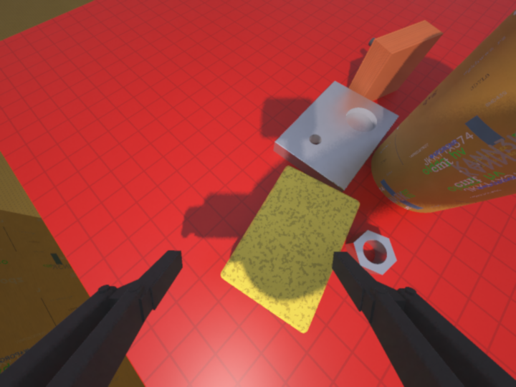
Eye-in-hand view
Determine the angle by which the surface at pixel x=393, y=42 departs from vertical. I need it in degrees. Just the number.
90

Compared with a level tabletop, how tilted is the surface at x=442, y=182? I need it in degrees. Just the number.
88

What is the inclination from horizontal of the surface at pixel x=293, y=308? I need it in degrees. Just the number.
0

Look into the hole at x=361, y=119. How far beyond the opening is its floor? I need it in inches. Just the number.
0.3

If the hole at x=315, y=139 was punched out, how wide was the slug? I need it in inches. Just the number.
0.5

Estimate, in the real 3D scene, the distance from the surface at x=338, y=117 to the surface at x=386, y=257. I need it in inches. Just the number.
6.0

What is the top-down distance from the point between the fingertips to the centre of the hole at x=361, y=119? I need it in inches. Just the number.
7.5

